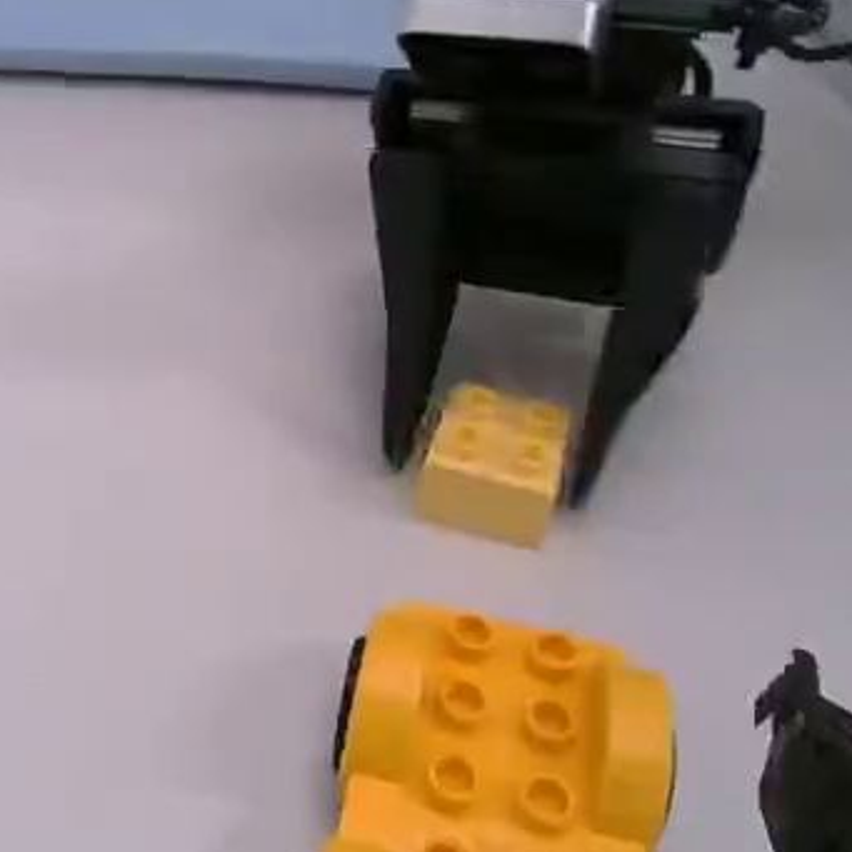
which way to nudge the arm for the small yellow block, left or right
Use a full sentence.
With the gripper as reference, the small yellow block sits to the right.
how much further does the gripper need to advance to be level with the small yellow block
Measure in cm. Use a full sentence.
Along the gripper's pointing direction, the small yellow block lies ahead of the fingertips by 13.4 cm.
